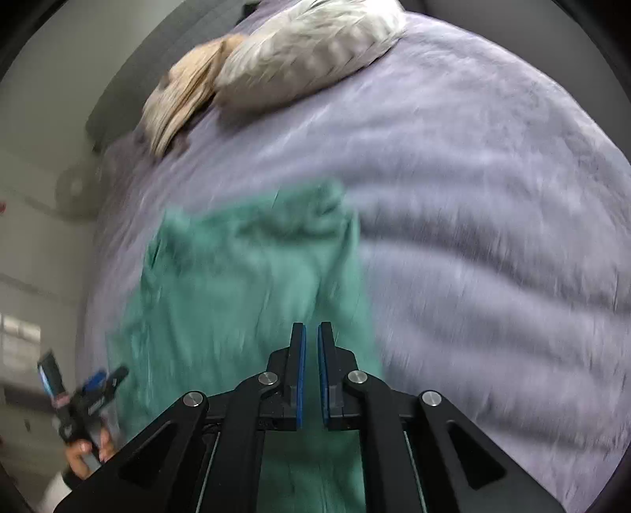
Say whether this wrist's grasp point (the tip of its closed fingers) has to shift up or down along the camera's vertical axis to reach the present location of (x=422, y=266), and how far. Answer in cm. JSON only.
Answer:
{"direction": "up", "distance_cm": 3.6}

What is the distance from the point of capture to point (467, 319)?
12.3 cm

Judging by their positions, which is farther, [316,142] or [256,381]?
[316,142]

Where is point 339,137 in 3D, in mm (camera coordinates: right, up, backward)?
(29, 128, -217)

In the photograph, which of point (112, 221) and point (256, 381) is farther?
point (112, 221)

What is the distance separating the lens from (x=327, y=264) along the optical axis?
0.17m

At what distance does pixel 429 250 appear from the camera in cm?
15.0

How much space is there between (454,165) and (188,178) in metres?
0.42

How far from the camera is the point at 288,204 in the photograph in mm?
199

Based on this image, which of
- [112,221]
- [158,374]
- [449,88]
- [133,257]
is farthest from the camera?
[112,221]

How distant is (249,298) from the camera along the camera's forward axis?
0.20 meters

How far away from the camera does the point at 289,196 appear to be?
20.2 centimetres

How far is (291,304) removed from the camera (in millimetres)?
174

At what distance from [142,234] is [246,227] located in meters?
0.37

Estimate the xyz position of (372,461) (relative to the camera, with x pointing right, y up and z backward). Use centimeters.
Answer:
(1.5, -4.7, -4.3)

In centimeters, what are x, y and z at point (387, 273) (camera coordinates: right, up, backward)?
(5.3, -0.5, -16.2)

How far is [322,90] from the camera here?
0.28 metres

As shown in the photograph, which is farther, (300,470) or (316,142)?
(316,142)

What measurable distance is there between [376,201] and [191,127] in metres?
0.60

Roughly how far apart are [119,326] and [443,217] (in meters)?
0.54

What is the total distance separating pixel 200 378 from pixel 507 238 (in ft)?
0.95

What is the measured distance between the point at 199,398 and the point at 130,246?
0.57 meters

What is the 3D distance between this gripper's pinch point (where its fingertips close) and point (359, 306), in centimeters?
3.7

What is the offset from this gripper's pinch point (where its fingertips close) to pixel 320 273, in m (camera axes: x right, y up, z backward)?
(0.005, 0.032, -0.040)

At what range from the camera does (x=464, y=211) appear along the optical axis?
140 mm

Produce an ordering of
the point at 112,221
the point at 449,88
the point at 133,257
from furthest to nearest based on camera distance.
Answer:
the point at 112,221 > the point at 133,257 > the point at 449,88

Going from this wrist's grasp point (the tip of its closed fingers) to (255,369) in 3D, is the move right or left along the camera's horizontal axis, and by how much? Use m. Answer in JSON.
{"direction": "left", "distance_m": 0.046}
